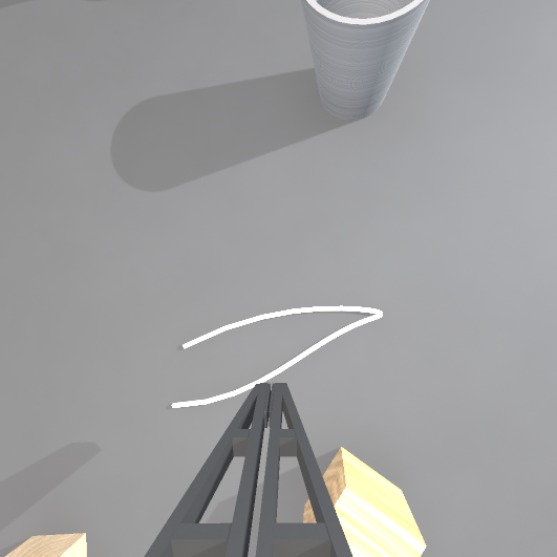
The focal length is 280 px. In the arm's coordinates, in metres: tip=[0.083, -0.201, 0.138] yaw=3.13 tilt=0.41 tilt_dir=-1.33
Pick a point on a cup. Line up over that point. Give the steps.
Cup: at (359, 45)
Spot straight below the gripper: (290, 364)
Error right in the image ~ 0.043 m
Error up in the image ~ 0.168 m
Image right, in the arm's axes = (cos(yaw), sin(yaw)) = (cos(3.13), sin(3.13)) = (-1.000, 0.012)
Image up, in the arm's axes = (-sin(yaw), cos(yaw)) = (-0.012, -1.000)
Move = error right * image right + error up * image up = 0.043 * (-1.000, 0.012) + 0.168 * (-0.012, -1.000) = (-0.045, -0.167) m
Target = tip + move = (0.083, -0.201) + (-0.045, -0.167) = (0.038, -0.368) m
Distance to move = sqrt((-0.045)**2 + (-0.167)**2) = 0.173 m
Lined up before the move (within 0.02 m)? 0.173 >= 0.02, so no
